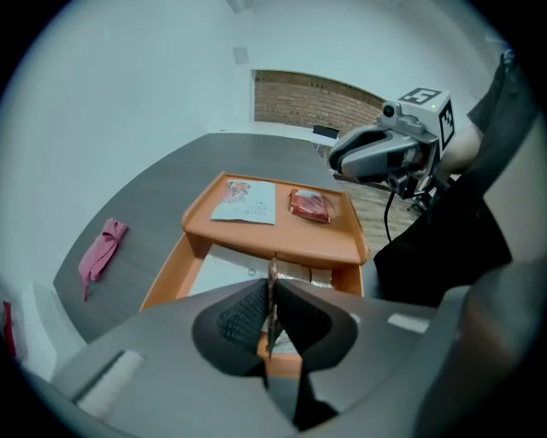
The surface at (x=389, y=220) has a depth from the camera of 132 cm.
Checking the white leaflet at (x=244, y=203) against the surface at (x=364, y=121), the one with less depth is the white leaflet at (x=244, y=203).
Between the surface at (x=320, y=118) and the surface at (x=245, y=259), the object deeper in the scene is the surface at (x=320, y=118).
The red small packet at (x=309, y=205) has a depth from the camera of 19 cm.
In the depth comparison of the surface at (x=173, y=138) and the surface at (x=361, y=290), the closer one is the surface at (x=361, y=290).
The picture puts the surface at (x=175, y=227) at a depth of 23 cm.
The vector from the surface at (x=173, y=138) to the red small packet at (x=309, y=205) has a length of 78 cm.
